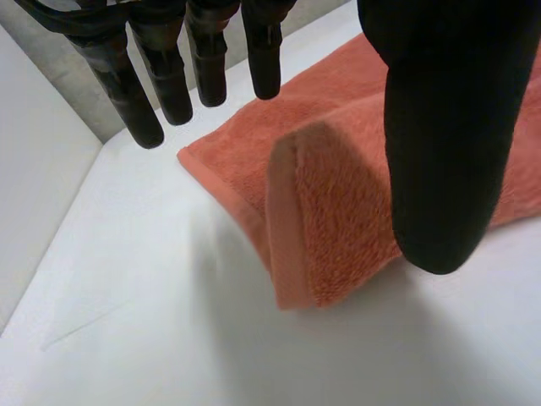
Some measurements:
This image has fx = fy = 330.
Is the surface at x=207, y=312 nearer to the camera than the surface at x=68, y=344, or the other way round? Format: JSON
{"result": "surface at x=207, y=312"}
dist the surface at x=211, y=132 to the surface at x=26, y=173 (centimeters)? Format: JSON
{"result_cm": 24.8}
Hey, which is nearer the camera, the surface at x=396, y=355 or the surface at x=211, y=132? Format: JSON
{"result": "surface at x=396, y=355"}
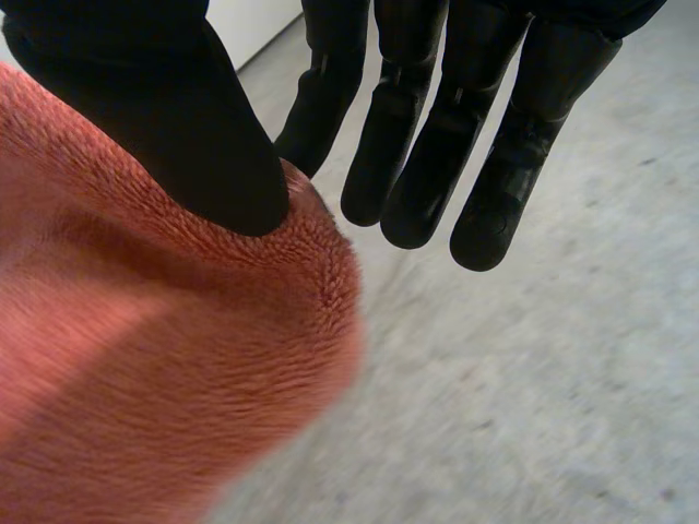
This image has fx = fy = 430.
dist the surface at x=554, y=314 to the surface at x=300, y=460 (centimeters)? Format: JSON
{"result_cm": 37.0}
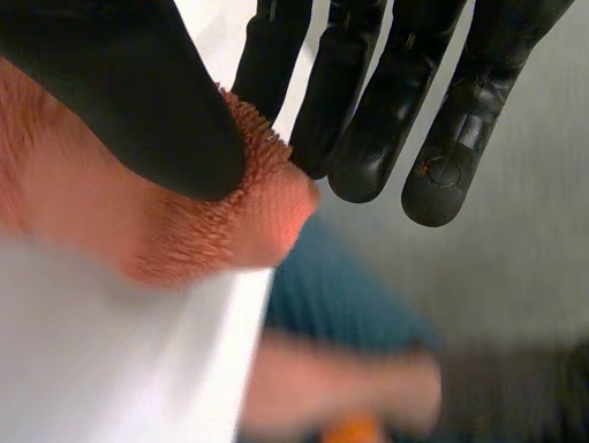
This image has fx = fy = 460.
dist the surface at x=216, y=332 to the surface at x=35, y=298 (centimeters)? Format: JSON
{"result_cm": 10.0}
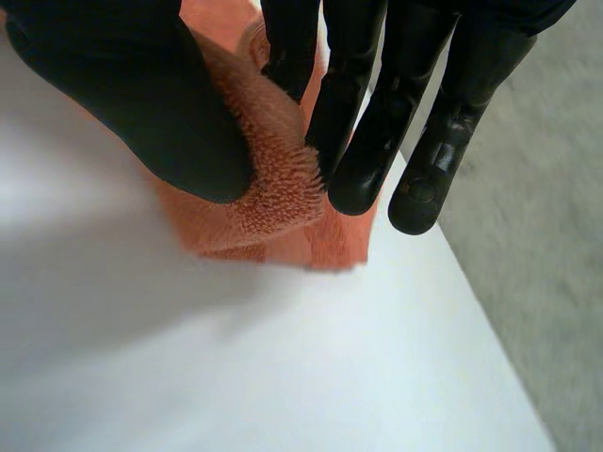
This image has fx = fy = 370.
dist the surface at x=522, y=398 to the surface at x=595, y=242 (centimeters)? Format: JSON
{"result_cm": 22.8}
